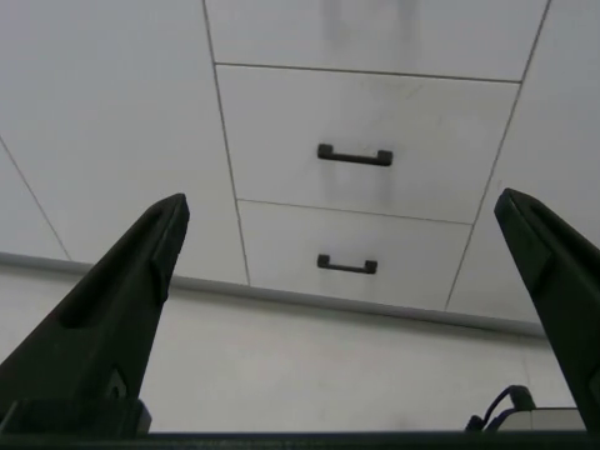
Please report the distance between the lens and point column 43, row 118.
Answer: About 64.6 cm
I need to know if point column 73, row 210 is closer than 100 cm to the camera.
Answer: Yes
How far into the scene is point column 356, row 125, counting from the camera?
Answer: About 53.6 cm
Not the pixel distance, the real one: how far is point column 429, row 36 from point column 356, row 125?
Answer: About 13.6 cm
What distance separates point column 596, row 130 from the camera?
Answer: About 47.2 cm
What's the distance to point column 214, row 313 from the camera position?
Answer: About 85.9 cm
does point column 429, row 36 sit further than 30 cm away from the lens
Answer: Yes
